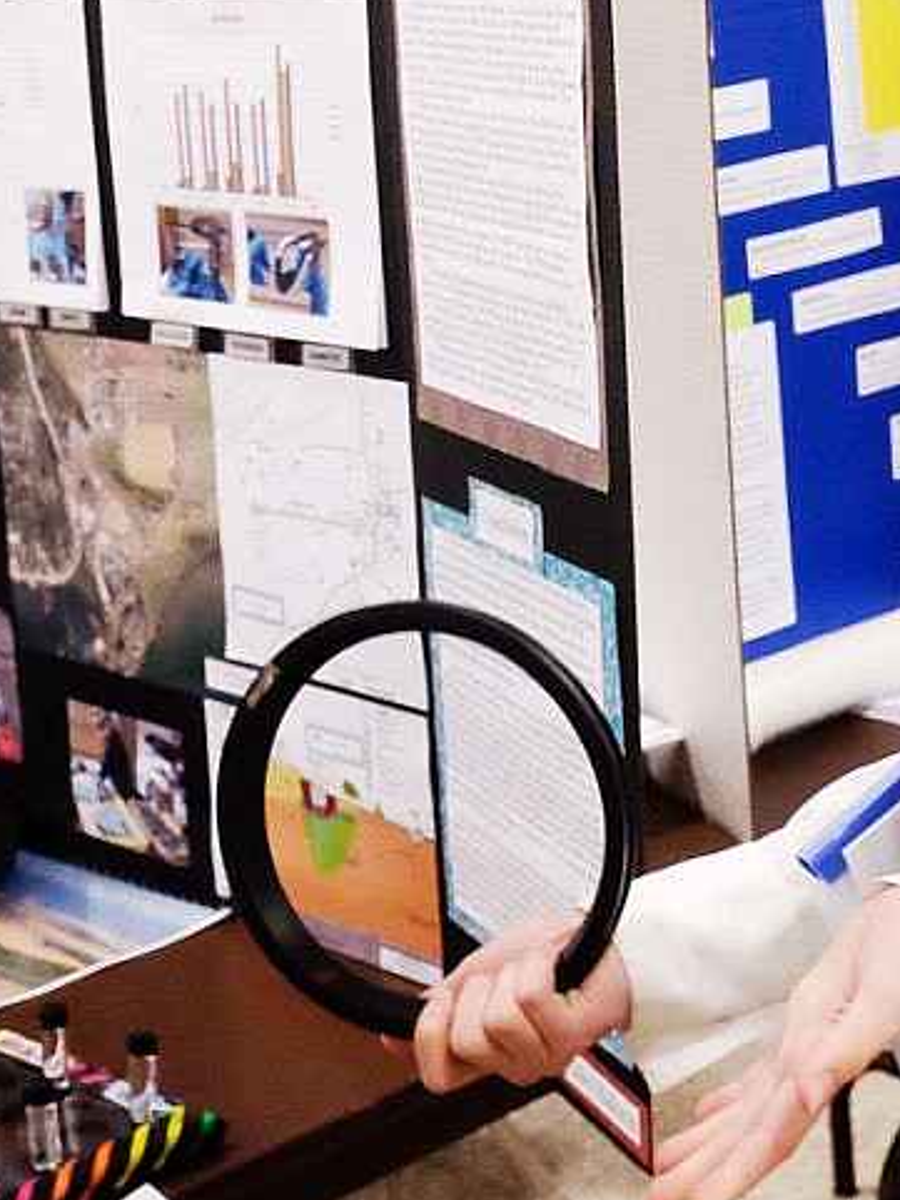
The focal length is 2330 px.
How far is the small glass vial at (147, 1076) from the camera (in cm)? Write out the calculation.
Edges: (142, 1031), (146, 1120)
Actual size ≈ 7.1 cm
Apparent size = sqrt((146 - 142)^2 + (1120 - 1031)^2) = 89 px
Distance from the camera = focal length * actual size / apparent size = 2330 * 7.1 / 89 = 185.9 cm
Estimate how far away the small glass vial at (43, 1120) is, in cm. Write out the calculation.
Edges: (39, 1080), (47, 1171)
Actual size ≈ 7.0 cm
Apparent size = sqrt((47 - 39)^2 + (1171 - 1080)^2) = 91 px
Distance from the camera = focal length * actual size / apparent size = 2330 * 7.0 / 91 = 179.2 cm
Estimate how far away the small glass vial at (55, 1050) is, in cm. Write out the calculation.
Edges: (54, 1001), (58, 1088)
Actual size ≈ 6.9 cm
Apparent size = sqrt((58 - 54)^2 + (1088 - 1001)^2) = 87 px
Distance from the camera = focal length * actual size / apparent size = 2330 * 6.9 / 87 = 184.8 cm
